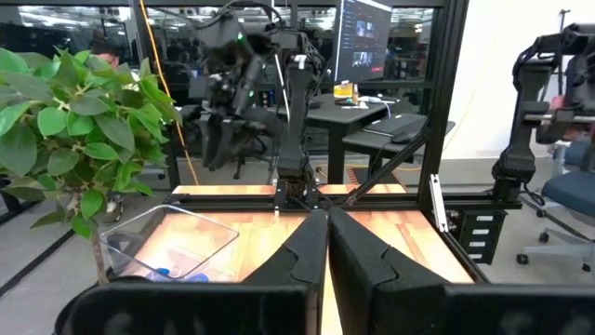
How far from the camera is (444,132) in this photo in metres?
0.737

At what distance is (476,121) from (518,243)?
69.95 inches

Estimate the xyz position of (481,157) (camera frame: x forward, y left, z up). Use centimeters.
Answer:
(350.4, -212.2, 15.5)

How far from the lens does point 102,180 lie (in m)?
0.303

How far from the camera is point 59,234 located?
2224mm

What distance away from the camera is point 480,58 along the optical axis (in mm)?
3129

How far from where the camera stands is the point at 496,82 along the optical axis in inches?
126.63

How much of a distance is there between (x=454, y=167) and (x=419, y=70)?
1.214 m

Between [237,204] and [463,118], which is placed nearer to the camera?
[237,204]

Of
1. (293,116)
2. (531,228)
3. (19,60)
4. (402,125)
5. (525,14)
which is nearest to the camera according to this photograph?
(19,60)

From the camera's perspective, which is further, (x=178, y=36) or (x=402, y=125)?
(x=178, y=36)

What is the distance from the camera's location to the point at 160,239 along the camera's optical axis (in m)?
0.723

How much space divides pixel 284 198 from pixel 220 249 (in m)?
0.237

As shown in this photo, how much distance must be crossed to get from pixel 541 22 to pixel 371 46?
276.3 cm

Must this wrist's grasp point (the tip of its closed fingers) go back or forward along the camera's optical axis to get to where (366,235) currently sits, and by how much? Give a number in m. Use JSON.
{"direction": "back", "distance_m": 0.030}

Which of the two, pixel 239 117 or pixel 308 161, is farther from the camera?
pixel 308 161

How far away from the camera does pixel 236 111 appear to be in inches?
19.19

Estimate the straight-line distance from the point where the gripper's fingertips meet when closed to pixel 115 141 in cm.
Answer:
24.2

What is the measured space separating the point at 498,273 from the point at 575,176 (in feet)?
2.373

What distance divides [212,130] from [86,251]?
2.136 m

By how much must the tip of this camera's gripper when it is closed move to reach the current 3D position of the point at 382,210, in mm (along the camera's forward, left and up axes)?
(732, -220, -92)

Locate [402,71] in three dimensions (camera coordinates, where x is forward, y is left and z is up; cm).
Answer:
(352.4, -119.9, 117.2)

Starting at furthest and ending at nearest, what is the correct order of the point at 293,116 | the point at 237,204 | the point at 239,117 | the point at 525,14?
the point at 525,14, the point at 237,204, the point at 293,116, the point at 239,117

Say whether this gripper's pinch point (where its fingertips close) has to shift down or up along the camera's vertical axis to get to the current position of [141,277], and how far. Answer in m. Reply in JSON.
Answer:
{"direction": "down", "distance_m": 0.188}

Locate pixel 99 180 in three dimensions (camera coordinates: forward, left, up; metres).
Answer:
(0.303, 0.204, -0.009)

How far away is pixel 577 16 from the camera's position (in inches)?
117.69

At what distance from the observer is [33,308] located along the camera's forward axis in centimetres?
159.8
